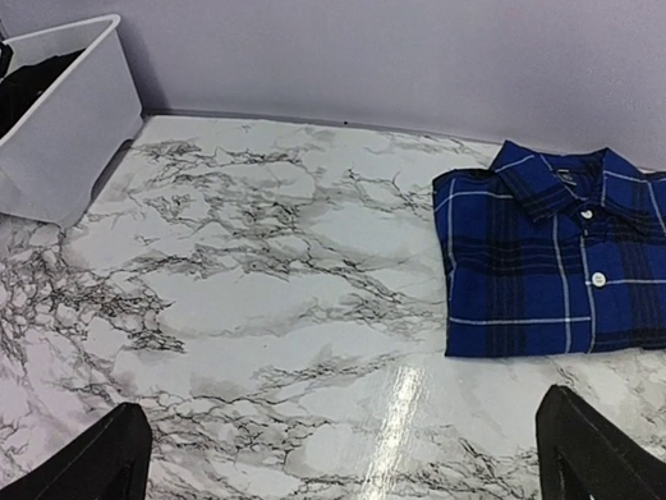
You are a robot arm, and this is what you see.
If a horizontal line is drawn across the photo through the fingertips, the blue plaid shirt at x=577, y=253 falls above it.
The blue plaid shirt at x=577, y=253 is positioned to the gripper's right.
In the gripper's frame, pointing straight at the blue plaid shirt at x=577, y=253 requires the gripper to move down.
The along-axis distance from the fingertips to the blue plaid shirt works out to 23.4 cm.
